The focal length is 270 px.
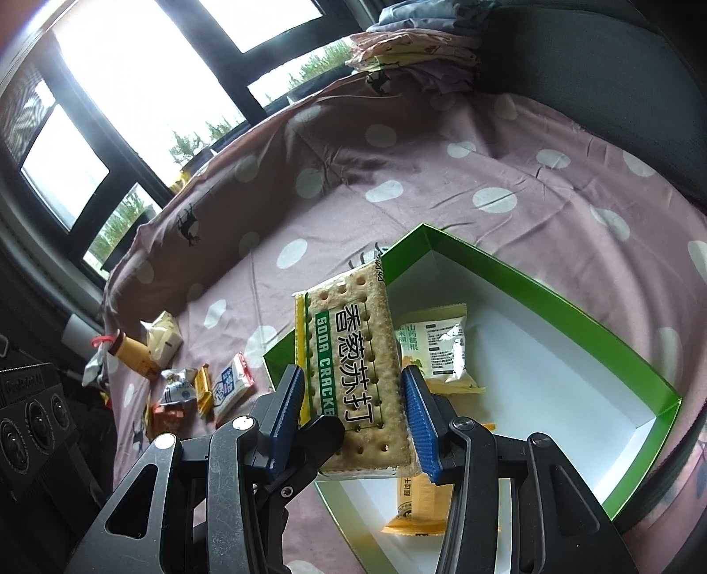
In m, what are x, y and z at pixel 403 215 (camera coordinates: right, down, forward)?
(0.080, -0.133, 0.399)

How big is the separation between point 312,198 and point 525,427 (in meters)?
0.560

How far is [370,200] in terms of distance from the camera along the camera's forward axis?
466 millimetres

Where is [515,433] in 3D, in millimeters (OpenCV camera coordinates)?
(131, 105, 170)

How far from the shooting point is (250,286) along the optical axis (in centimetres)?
50.3

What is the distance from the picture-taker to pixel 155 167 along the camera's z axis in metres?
0.968

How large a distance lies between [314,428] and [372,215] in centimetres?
39.3

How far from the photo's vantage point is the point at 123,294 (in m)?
0.615

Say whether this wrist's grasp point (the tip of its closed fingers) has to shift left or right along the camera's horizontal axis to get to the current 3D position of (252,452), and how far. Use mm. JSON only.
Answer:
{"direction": "left", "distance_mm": 32}

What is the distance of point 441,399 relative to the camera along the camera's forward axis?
0.095 meters

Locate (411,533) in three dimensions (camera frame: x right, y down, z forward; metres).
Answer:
(0.043, 0.168, 0.141)

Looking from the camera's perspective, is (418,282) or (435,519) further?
(418,282)

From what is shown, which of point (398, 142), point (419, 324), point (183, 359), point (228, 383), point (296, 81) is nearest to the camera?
point (419, 324)

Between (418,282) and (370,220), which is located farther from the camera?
(370,220)

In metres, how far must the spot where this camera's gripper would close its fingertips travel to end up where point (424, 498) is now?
0.111

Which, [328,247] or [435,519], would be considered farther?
[328,247]

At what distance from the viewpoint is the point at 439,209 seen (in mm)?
375

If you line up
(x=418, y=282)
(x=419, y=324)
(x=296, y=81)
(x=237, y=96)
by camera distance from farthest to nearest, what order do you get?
(x=296, y=81)
(x=237, y=96)
(x=418, y=282)
(x=419, y=324)

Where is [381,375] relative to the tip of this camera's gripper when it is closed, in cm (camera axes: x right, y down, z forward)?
(1.2, -0.4, -1.3)

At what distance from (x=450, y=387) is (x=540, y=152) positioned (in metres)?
0.487

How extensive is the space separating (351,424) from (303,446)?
0.083ft

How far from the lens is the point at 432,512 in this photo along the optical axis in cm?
13.7

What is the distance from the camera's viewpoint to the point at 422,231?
0.262m

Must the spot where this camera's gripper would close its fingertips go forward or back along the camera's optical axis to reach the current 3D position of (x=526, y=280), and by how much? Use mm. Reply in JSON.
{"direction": "forward", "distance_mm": 41}

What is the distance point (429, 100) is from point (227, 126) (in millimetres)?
1052

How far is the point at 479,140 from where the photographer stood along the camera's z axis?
0.436m

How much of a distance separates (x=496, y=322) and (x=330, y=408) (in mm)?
190
